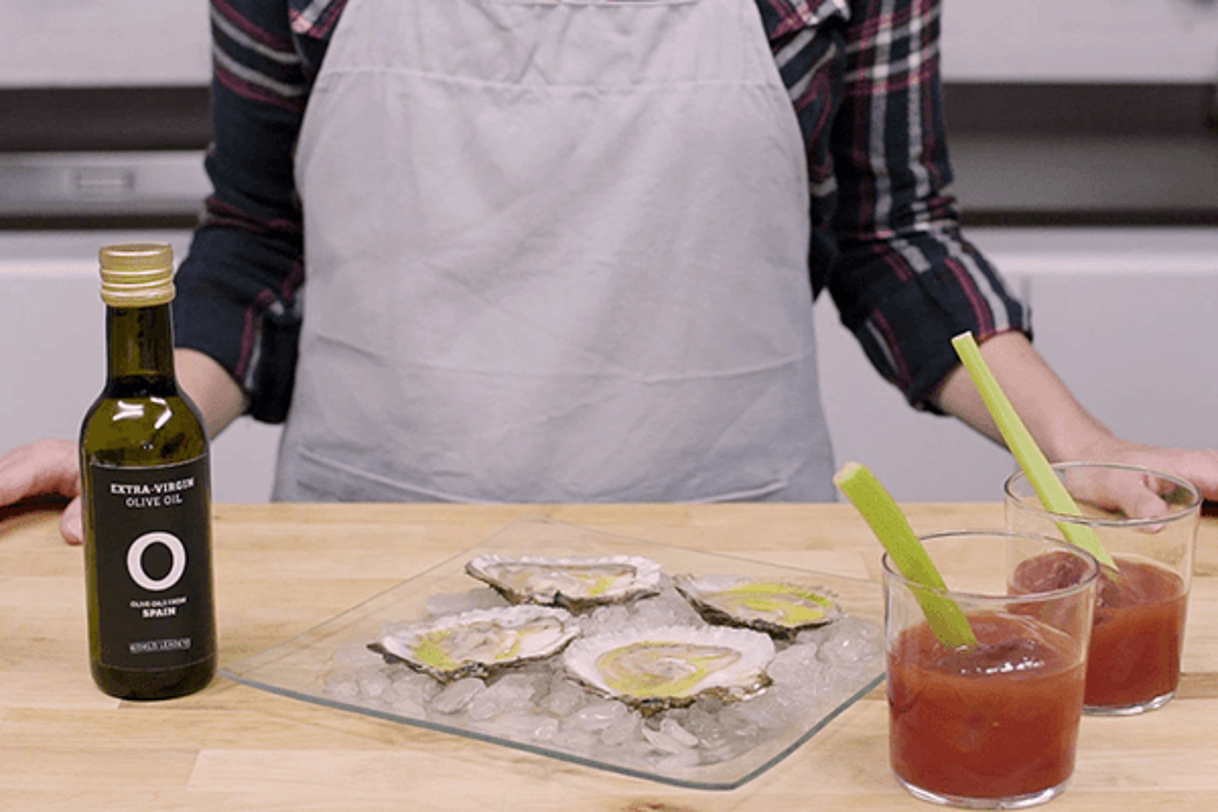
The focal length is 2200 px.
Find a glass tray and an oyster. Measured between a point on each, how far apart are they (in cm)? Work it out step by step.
Glass tray: pixel (569, 707), depth ≈ 97.5 cm
Oyster: pixel (480, 640), depth ≈ 102.6 cm
Gap across the image ≈ 4.9 cm
Depth gap = 102.6 − 97.5 = 5.1 cm
Straight-line distance = √(gap across the image² + depth gap²) = √(4.9² + 5.1²) = 7.1 cm
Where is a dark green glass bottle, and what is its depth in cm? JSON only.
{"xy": [147, 496], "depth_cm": 96.2}
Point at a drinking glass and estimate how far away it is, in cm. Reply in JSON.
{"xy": [995, 679], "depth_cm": 89.4}
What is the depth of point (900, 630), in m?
0.917
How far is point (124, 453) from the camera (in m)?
0.968
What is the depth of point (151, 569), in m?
0.970
